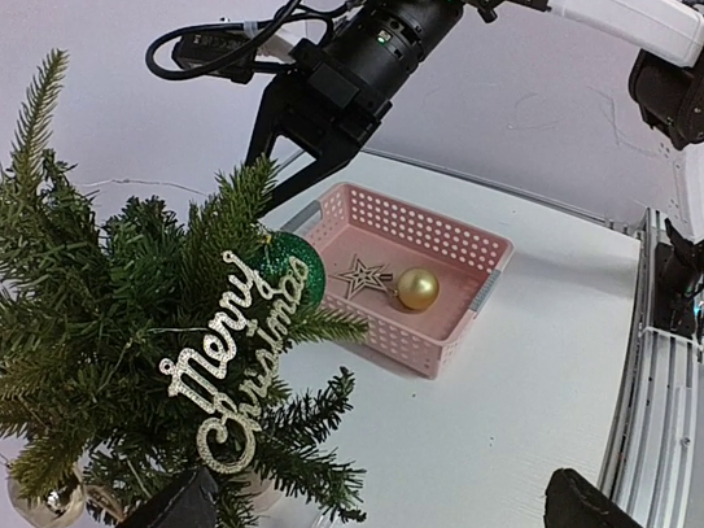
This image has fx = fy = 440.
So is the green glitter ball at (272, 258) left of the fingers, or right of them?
My answer: left.
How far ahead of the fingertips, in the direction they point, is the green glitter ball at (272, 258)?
5.7 inches along the approach axis.
